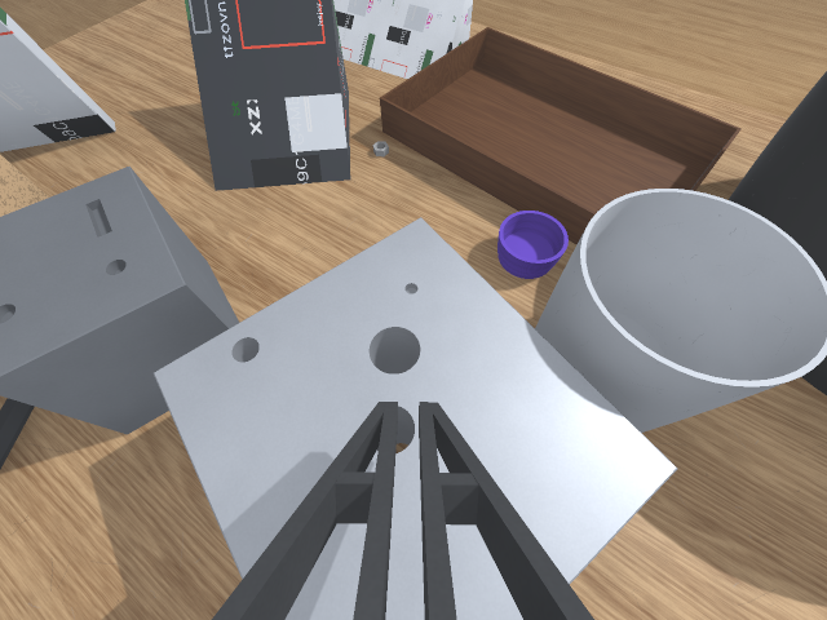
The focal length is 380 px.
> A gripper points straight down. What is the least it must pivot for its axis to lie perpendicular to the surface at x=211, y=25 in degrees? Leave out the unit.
38
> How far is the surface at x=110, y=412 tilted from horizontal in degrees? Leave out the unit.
90
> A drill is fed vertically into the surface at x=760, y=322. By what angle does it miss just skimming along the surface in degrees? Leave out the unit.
2
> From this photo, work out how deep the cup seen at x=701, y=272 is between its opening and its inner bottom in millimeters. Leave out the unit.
76
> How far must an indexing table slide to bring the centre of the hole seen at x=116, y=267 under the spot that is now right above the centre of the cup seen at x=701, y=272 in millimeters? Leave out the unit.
196
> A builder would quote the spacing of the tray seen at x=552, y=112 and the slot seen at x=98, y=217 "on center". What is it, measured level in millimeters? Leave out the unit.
246
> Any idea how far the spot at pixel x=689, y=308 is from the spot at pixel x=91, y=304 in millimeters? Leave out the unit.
233
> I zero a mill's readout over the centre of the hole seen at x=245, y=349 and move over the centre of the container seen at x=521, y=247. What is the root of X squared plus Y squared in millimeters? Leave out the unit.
147
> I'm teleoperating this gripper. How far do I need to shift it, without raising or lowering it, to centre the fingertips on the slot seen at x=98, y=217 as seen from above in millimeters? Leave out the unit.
146
